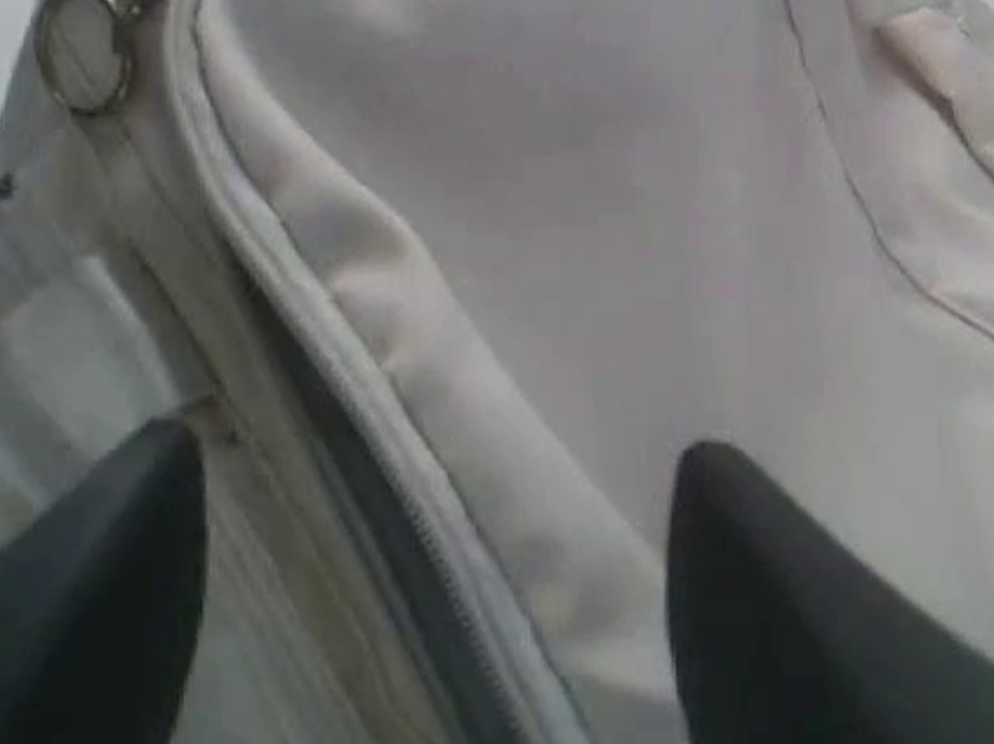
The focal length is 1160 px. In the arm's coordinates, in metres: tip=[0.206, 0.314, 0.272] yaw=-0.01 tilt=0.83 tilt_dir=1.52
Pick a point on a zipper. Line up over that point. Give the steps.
Zipper: pixel (399, 568)
Spot straight below the gripper: (408, 625)
Error right in the picture ≈ -0.001 m
Error up in the picture ≈ 0.008 m
Picture right, in the arm's axes = (cos(yaw), sin(yaw)) = (cos(-0.01), sin(-0.01)) = (1.000, -0.010)
Picture up, in the arm's axes = (-sin(yaw), cos(yaw)) = (0.010, 1.000)
Move = error right × picture right + error up × picture up = -0.001 × (1.000, -0.010) + 0.008 × (0.010, 1.000) = (-0.001, 0.008) m
New position = tip + move = (0.206, 0.314) + (-0.001, 0.008) = (0.205, 0.322) m
Distance to move = √((-0.001)² + 0.008²) = 0.008 m
Lined up before the move (within 0.02 m)? 0.008 < 0.02, so yes
